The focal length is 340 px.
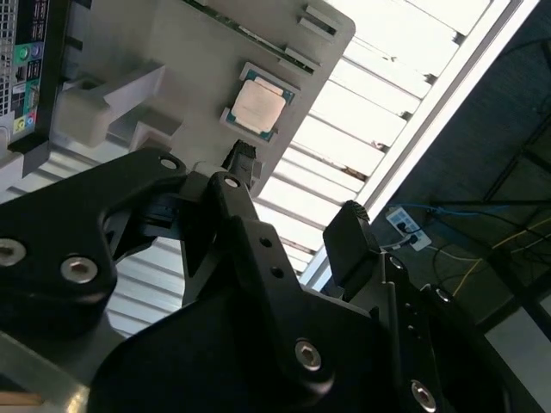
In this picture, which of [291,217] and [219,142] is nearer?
[219,142]

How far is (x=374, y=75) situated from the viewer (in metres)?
0.328

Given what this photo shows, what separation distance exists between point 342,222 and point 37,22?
314 millimetres

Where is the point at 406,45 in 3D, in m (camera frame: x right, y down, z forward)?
(0.123, -0.148, 0.314)

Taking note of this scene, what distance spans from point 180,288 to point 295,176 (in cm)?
24.0

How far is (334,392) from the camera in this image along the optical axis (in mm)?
67

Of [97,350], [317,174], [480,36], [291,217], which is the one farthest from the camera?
[291,217]

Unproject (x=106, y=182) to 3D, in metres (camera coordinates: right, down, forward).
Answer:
(-0.043, -0.005, 0.087)

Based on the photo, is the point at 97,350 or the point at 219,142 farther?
the point at 219,142

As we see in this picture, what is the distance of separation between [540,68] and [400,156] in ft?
3.544

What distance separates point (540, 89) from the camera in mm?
1114

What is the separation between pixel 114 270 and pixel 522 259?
1763 millimetres

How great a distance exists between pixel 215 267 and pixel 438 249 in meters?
1.546

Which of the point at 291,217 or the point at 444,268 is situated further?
the point at 444,268

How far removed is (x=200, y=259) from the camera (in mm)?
110

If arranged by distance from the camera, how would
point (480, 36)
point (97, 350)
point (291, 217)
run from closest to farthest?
1. point (97, 350)
2. point (480, 36)
3. point (291, 217)

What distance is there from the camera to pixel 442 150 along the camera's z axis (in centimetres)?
122.7

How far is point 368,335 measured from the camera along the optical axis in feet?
0.286

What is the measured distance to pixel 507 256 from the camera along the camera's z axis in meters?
1.412

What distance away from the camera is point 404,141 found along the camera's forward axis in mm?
359

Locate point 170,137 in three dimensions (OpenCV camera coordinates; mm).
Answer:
(-98, -63, 319)

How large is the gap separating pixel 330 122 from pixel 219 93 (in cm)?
11.6

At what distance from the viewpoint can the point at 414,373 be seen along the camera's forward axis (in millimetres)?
74
